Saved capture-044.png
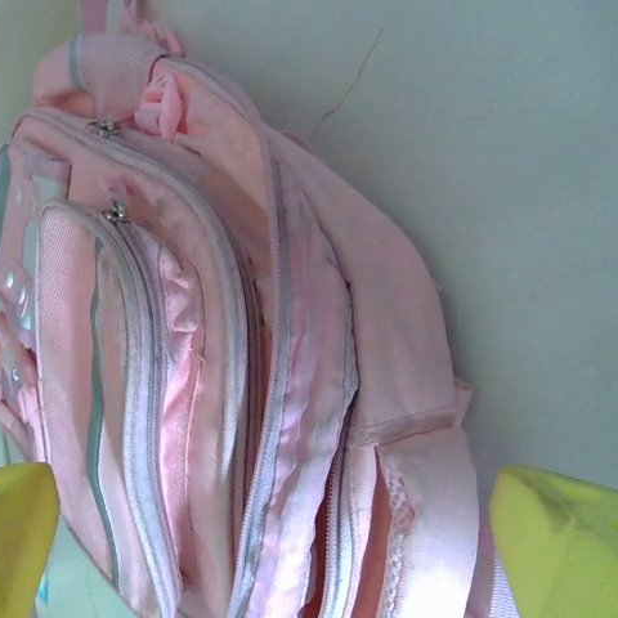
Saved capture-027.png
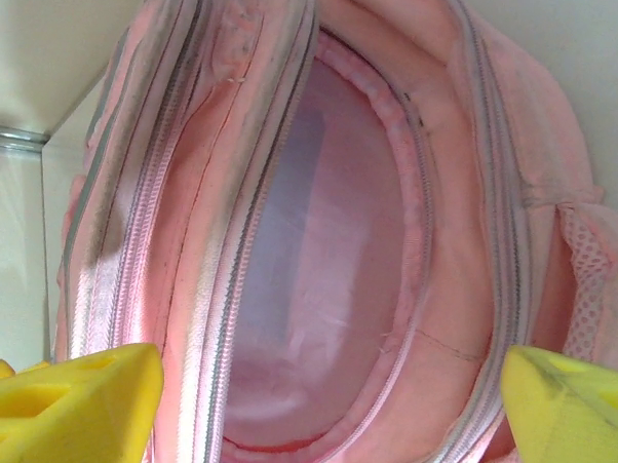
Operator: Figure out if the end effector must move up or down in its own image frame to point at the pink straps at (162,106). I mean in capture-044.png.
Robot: Up.
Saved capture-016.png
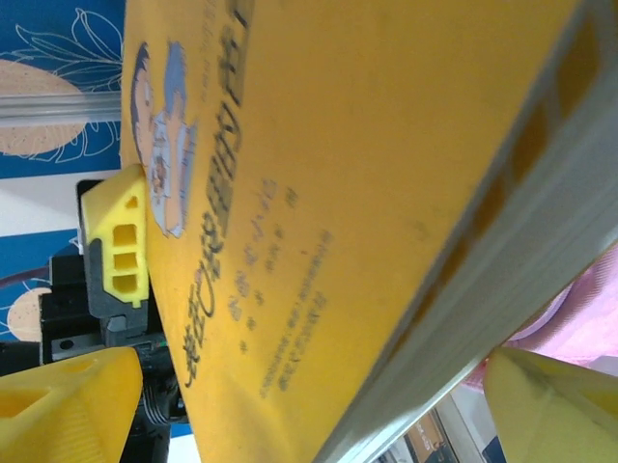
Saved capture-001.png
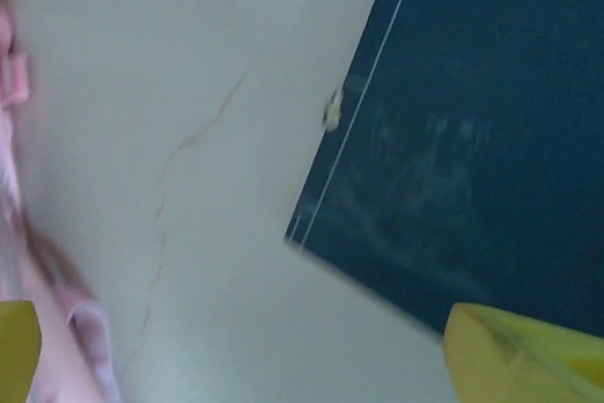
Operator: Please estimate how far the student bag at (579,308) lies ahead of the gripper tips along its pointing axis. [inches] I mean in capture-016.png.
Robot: 4.1 in.
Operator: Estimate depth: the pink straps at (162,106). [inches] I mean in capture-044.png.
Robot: 10.4 in.
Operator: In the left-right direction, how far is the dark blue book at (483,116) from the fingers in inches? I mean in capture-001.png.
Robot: Right 3.0 in.
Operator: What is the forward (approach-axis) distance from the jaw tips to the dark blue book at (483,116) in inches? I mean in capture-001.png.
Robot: 2.6 in.
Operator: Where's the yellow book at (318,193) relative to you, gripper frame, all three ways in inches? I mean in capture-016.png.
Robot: Right 0.0 in, up 2.0 in, back 0.5 in.
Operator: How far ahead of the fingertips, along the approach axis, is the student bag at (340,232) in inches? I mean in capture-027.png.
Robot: 3.9 in.
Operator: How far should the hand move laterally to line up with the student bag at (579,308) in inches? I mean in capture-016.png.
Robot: Right 6.0 in.
